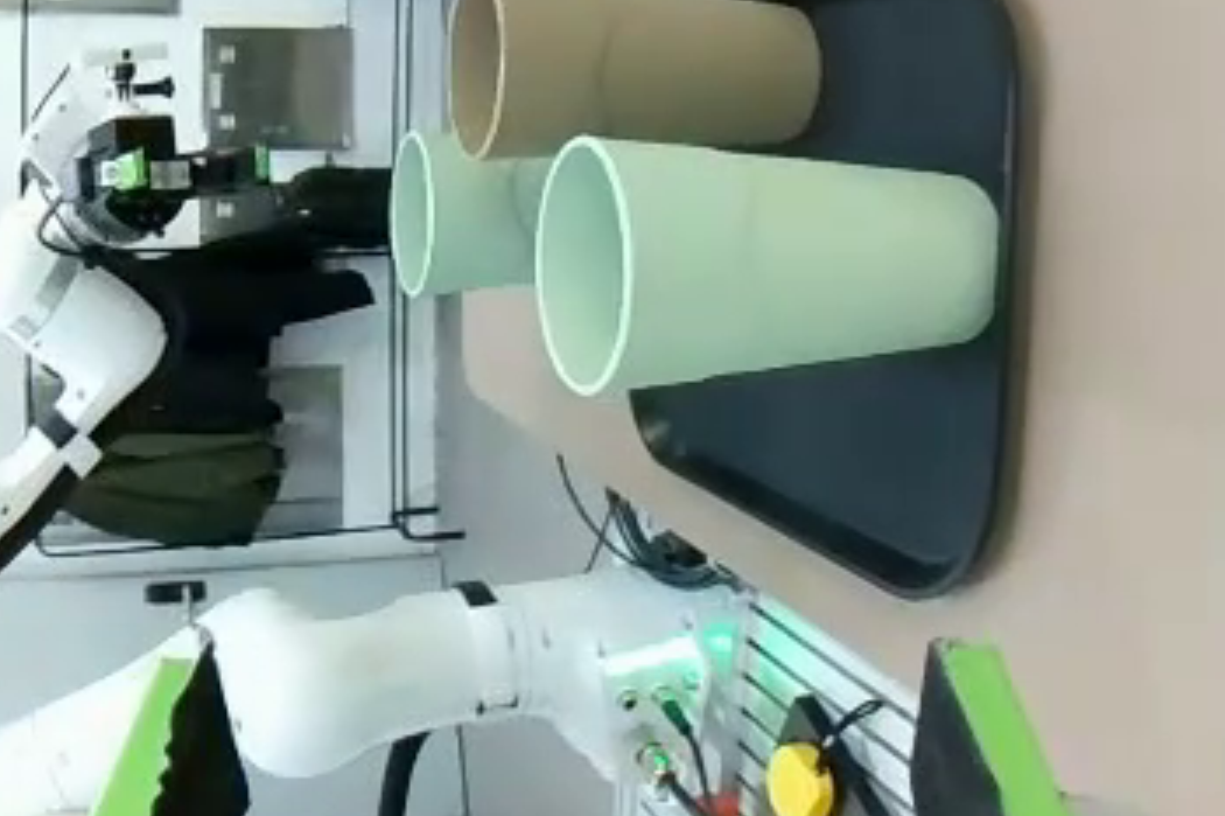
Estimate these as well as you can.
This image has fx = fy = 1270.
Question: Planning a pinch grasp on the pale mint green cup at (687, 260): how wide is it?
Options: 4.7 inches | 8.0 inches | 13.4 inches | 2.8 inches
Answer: 2.8 inches

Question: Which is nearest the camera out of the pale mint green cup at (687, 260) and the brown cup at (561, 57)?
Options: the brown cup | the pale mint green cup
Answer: the pale mint green cup

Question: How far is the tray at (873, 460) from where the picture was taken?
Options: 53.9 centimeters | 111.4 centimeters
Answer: 53.9 centimeters

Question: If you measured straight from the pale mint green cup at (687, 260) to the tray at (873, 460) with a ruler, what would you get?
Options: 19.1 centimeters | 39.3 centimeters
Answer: 19.1 centimeters

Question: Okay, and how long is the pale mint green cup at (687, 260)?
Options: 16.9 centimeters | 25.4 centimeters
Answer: 16.9 centimeters

